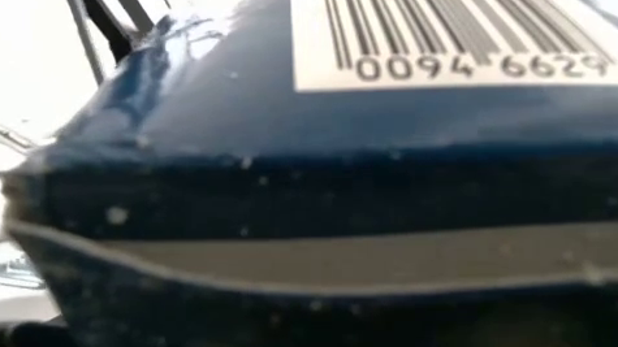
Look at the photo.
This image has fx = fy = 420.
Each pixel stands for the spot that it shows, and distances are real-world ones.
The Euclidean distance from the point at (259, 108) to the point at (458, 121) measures 2.5 centimeters.
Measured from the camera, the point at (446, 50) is 6.2 centimeters away.
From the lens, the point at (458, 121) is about 5.1 centimeters away.
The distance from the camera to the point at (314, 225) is 4.9 centimeters.
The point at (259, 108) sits 5.5 centimeters from the camera.
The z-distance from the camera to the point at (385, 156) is 4.8 centimeters.
